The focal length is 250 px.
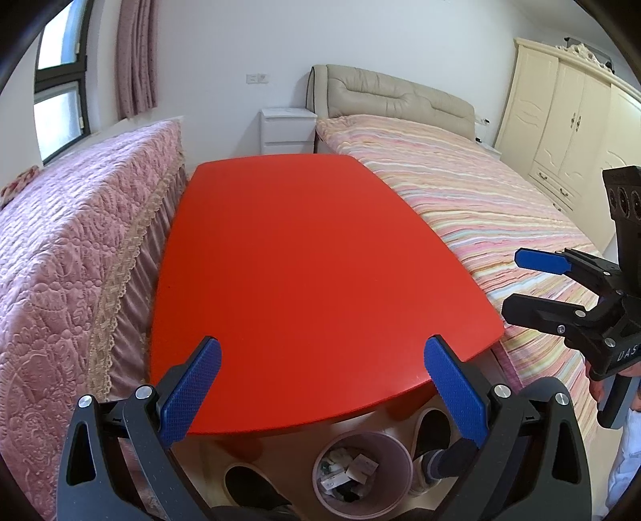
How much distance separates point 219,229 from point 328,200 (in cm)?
24.3

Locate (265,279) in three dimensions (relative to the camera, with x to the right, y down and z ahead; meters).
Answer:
(-0.084, 0.012, 0.352)

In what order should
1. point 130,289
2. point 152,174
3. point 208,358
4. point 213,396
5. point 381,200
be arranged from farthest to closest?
point 381,200, point 152,174, point 130,289, point 213,396, point 208,358

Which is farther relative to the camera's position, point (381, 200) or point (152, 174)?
point (381, 200)

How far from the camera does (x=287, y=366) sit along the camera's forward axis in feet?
0.861

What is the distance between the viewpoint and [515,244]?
2.081ft

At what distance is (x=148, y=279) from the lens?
1.204ft

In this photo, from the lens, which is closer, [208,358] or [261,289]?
[208,358]

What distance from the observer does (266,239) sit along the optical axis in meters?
0.417

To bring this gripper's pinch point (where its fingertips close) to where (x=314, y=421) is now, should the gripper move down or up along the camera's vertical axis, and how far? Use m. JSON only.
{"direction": "down", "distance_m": 0.120}

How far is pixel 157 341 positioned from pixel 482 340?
1.490ft

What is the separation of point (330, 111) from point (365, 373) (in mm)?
1750

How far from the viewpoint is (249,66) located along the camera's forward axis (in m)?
1.270

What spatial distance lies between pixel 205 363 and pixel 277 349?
18.9cm

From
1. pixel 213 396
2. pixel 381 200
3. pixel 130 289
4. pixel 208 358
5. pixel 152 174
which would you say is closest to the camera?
pixel 208 358

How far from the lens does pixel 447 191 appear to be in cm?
83.0

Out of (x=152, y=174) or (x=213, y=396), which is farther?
(x=152, y=174)

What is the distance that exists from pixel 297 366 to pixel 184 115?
77.42 inches

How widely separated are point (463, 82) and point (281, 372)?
285.9cm

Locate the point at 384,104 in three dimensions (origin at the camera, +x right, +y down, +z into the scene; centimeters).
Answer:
(45.8, -124.4, 149.7)

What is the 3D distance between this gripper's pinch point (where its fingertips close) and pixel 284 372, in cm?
15.4

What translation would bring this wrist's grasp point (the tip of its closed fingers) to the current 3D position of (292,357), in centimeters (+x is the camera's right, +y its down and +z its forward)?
(-3.5, 6.4, 14.1)

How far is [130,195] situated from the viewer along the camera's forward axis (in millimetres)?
296

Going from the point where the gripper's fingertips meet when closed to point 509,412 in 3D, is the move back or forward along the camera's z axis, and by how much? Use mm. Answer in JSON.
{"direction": "back", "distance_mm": 80}

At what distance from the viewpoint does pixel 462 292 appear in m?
0.373

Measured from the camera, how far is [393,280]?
1.238 feet

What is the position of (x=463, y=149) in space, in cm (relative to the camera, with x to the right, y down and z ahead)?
(106.1, -91.8, 147.6)
